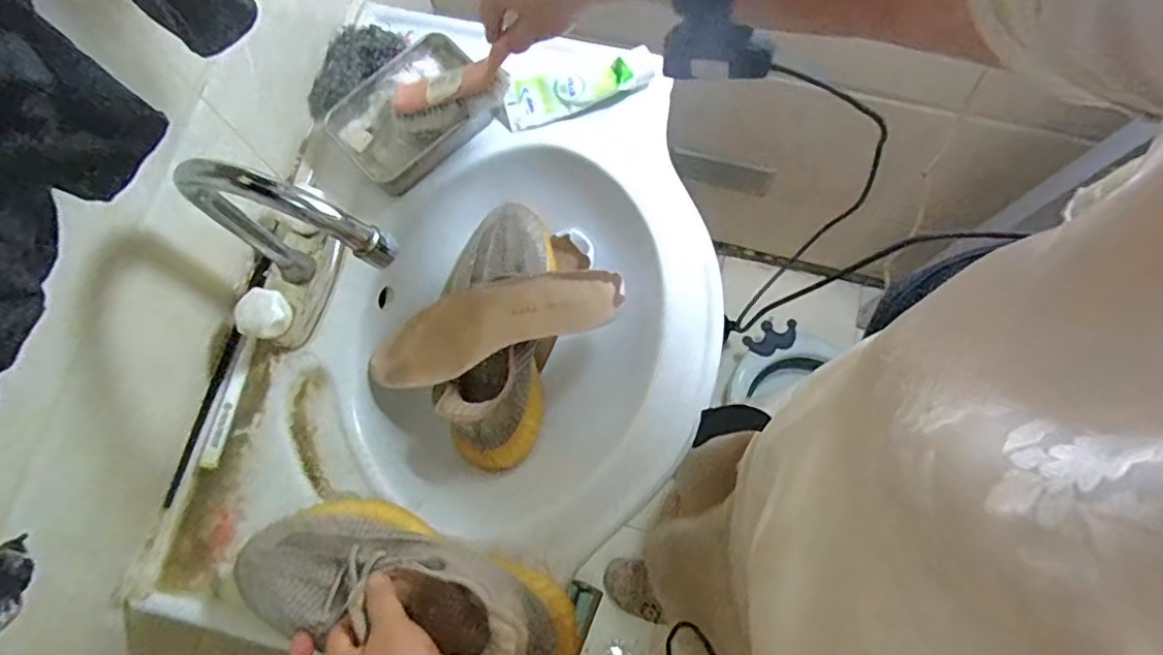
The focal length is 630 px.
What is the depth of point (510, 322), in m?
0.57
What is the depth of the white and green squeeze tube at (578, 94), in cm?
61.0
